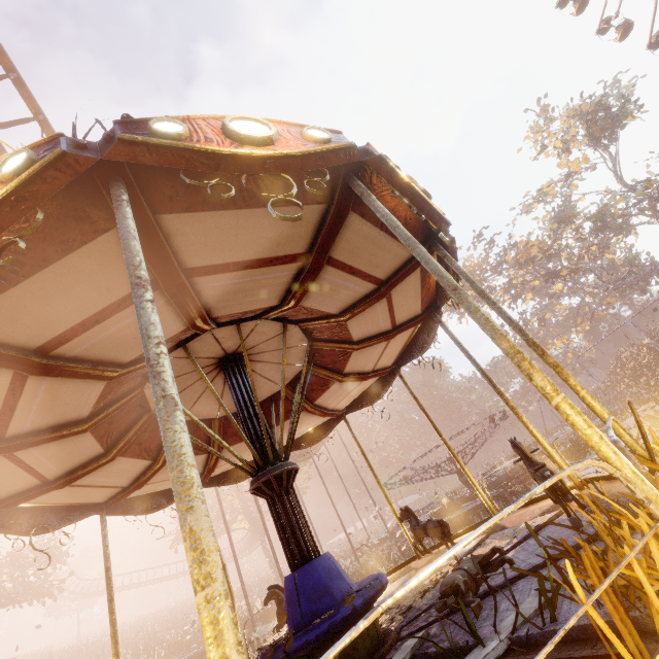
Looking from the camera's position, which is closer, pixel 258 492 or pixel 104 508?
pixel 258 492

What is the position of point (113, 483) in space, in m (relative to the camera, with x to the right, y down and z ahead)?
(-3.58, 2.56, 5.47)

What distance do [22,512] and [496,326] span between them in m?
7.12

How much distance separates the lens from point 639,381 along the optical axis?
112 feet

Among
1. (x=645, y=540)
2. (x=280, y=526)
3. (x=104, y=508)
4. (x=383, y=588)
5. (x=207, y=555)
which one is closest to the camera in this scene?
(x=207, y=555)

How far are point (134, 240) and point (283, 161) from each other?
1.21 m

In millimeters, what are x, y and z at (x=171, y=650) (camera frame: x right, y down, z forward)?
(-11415, 23165, 23797)

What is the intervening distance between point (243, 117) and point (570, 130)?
54776 mm

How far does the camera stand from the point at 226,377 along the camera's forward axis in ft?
17.9

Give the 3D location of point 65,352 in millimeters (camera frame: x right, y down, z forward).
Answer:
(-2450, 215, 3057)

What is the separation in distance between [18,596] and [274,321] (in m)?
33.1

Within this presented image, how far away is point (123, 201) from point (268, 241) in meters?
1.30

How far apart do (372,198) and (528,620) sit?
10.6 ft

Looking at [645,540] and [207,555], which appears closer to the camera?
[207,555]

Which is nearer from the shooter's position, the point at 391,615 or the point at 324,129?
the point at 324,129

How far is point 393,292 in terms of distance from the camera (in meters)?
4.98

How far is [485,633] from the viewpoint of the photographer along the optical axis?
2.48m

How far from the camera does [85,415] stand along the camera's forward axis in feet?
13.0

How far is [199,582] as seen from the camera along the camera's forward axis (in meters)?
1.01

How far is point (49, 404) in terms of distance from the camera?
3.49 m

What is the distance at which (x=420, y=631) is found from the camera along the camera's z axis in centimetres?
330

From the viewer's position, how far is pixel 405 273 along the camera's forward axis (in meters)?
4.62

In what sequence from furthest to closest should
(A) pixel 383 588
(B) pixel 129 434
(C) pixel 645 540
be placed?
(B) pixel 129 434
(A) pixel 383 588
(C) pixel 645 540
